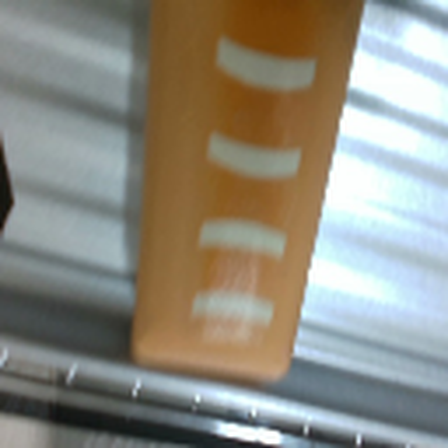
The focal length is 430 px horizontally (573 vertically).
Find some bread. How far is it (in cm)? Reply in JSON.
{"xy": [243, 183], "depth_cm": 9.8}
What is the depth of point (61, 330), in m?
0.128
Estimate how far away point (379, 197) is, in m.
0.132
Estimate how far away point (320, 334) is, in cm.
14.5
